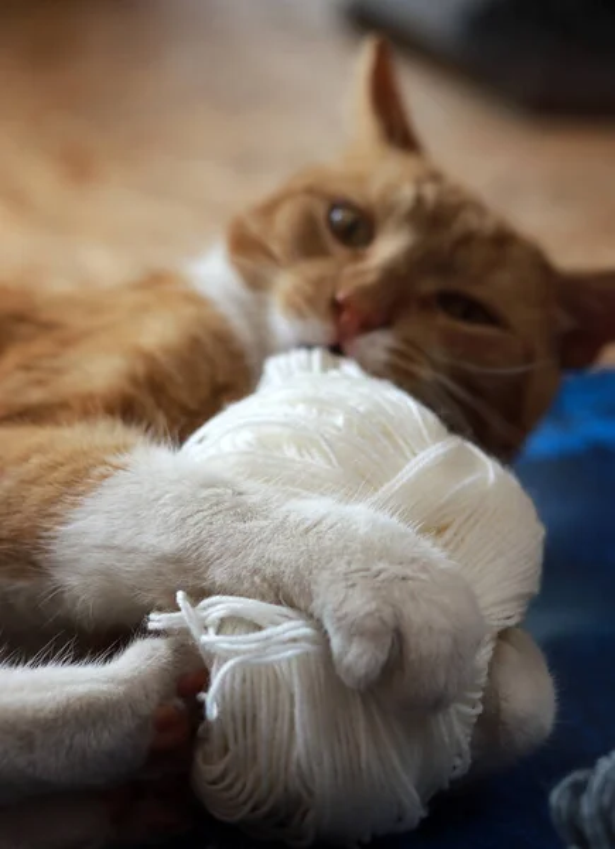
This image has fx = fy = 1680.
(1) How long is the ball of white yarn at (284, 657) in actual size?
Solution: The physical length of the ball of white yarn at (284, 657) comes to roughly 12.0 centimetres.
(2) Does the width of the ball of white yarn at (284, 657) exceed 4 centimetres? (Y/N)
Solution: Y.
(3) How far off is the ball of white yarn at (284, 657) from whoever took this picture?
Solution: From the viewpoint of this photo, the ball of white yarn at (284, 657) is 41.7 centimetres away.
